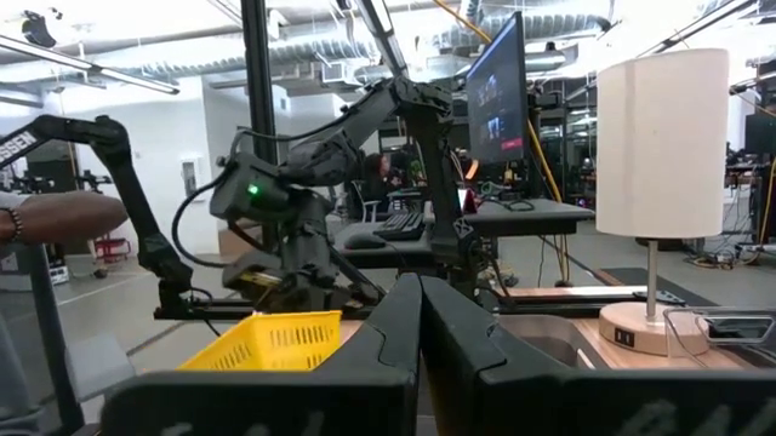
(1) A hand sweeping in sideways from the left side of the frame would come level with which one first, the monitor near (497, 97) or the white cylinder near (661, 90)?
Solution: The monitor
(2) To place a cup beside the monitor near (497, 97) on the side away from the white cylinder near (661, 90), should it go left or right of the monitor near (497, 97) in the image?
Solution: Left
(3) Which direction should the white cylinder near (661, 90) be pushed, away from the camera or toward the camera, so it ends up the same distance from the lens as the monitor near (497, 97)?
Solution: Away from the camera
